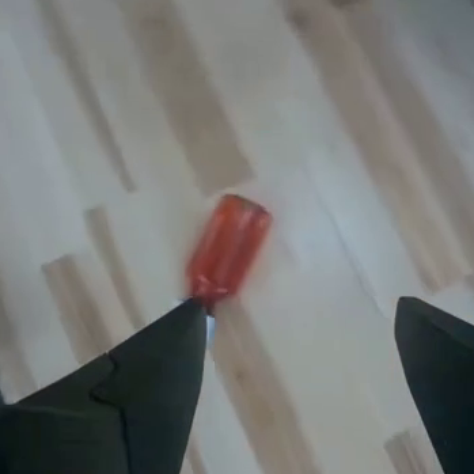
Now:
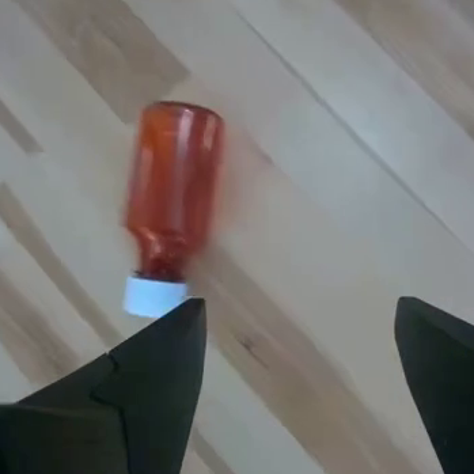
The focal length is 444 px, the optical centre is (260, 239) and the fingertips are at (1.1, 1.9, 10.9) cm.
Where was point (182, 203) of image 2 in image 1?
[229, 264]
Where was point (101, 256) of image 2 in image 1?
[156, 280]
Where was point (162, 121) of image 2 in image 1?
[233, 206]
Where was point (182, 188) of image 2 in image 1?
[232, 255]
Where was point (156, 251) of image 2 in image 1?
[201, 291]
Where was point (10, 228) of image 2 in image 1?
[95, 239]
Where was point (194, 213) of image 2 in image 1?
[234, 274]
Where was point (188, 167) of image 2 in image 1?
[240, 242]
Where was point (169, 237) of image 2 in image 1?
[213, 284]
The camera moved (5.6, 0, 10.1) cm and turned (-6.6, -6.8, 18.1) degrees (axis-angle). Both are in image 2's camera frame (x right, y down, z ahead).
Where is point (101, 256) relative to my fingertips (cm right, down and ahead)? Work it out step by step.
Same point in image 1: (156, 280)
Lens distortion: small
With the camera's turn undone = (156, 280) rotated by (6.6, 6.8, -18.1) degrees = (219, 251)
Disparity in x = 219 − 101 = 118 px
Pixels from centre = 219 − 260 = -41 px
Depth = (focal length × move right − pixels from centre × move ahead) / disparity = (444 × 5.6 − (-41) × 10.1) / 118 = (2486.4 − (-414.1)) / 118 = 2900.5 / 118 = 24.6 cm
Right of the camera = (x − centre x) × depth / focal length = (101 − 260) × 24.6 / 444 = -8.8 cm
Down from the camera = (y − centre y) × depth / focal length = (256 − 239) × 24.6 / 444 = 0.9 cm
Offset = (right, down, depth) − fingertips = (-8.8, 0.9, 24.6) − (1.1, 1.9, 10.9) = (-9.9, -1.0, 13.7) cm
Between the fingers? no
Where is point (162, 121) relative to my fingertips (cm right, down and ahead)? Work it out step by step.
Same point in image 1: (233, 206)
Lens distortion: small
With the camera's turn undone = (233, 206) rotated by (6.6, 6.8, -18.1) degrees = (268, 157)
Disparity in x = 268 − 162 = 106 px
Pixels from centre = 268 − 260 = 8 px
Depth = (focal length × move right − pixels from centre × move ahead) / disparity = (444 × 5.6 − 8 × 10.1) / 106 = (2486.4 − 80.8) / 106 = 2405.6 / 106 = 22.7 cm
Right of the camera = (x − centre x) × depth / focal length = (162 − 260) × 22.7 / 444 = -5.0 cm
Down from the camera = (y − centre y) × depth / focal length = (121 − 239) × 22.7 / 444 = -6.0 cm
Offset = (right, down, depth) − fingertips = (-5.0, -6.0, 22.7) − (1.1, 1.9, 10.9) = (-6.1, -7.9, 11.8) cm
Between the fingers? no
